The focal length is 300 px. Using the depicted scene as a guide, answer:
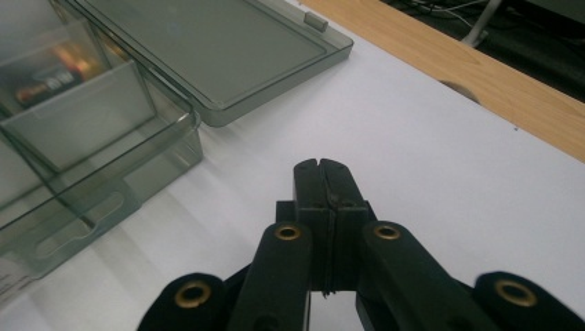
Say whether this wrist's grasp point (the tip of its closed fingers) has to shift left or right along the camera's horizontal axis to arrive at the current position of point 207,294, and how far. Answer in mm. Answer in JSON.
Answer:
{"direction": "left", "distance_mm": 24}

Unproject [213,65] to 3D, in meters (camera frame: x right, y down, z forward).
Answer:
(-0.055, -0.070, 0.210)

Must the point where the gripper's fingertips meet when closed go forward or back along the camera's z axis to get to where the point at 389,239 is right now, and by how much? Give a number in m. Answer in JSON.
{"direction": "back", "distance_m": 0.045}

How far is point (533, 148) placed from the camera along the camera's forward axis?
19.9cm

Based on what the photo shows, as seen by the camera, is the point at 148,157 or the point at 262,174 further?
the point at 262,174

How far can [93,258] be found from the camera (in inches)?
5.54

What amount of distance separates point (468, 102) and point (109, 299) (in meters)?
0.25

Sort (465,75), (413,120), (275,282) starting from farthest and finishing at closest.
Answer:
(465,75), (413,120), (275,282)

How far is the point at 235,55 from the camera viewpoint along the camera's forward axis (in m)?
0.22

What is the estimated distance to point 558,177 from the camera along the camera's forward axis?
7.43 inches

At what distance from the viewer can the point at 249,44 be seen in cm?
22.8

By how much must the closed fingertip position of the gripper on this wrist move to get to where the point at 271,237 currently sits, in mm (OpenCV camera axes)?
(-14, 10, -43)

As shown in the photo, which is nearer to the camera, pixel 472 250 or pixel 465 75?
pixel 472 250

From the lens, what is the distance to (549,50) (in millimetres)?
1411

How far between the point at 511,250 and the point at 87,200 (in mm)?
204

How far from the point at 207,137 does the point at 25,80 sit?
3.97 inches

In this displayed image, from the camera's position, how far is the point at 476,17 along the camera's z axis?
1.52 m

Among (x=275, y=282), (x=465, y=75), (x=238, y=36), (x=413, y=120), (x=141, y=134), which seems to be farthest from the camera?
(x=465, y=75)

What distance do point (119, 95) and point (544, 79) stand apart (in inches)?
66.06

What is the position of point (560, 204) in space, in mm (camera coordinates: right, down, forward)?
(161, 24, 178)

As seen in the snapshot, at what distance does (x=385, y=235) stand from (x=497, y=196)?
146 mm

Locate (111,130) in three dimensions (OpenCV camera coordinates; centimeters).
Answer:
(-10.1, -2.0, 16.7)

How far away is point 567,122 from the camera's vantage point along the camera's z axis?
23.9 centimetres

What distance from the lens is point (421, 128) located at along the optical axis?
20.0cm

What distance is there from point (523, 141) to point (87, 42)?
284 millimetres

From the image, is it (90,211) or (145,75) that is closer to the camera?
(90,211)

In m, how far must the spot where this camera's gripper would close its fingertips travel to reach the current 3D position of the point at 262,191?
0.06
